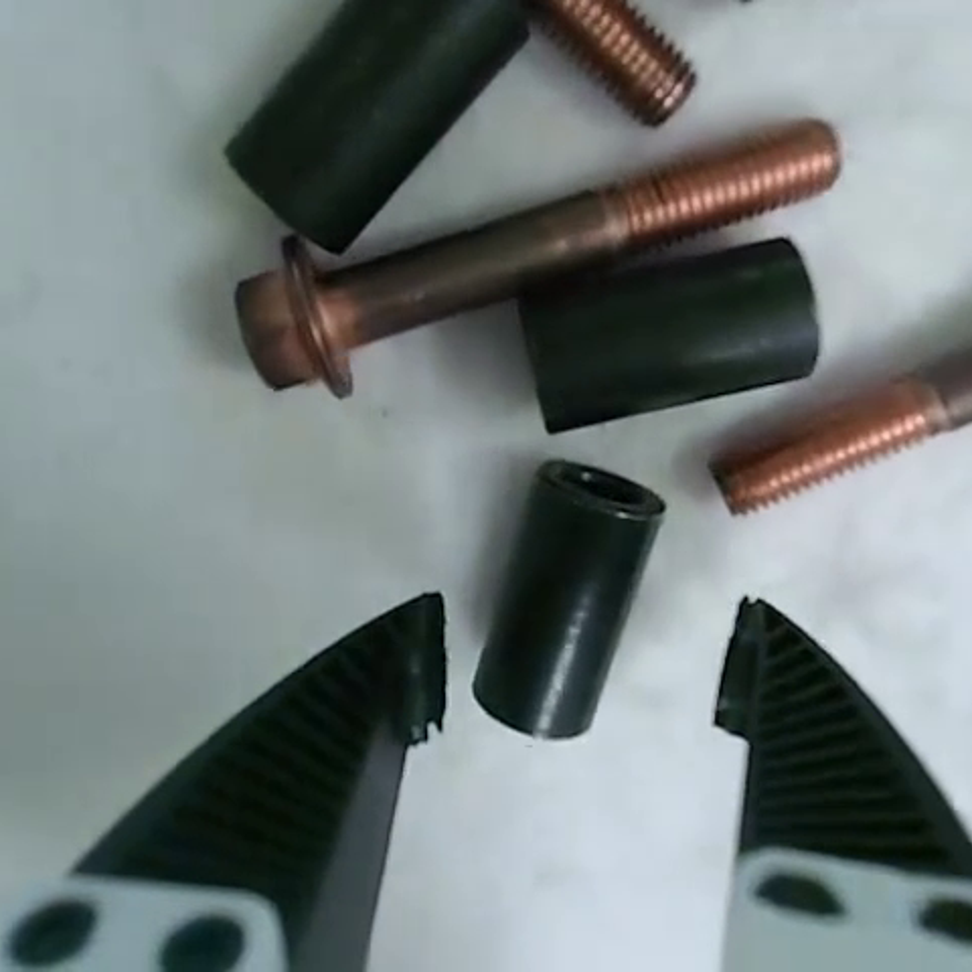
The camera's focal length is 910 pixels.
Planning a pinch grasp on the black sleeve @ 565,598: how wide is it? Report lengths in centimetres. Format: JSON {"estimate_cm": 1.8}
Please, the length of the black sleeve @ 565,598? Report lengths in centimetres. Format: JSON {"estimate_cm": 3.9}
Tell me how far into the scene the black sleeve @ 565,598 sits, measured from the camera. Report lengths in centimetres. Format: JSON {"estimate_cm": 12.6}
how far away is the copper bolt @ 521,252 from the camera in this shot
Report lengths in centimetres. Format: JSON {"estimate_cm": 11.7}
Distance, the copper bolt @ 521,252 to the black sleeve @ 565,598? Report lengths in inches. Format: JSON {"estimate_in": 1.8}
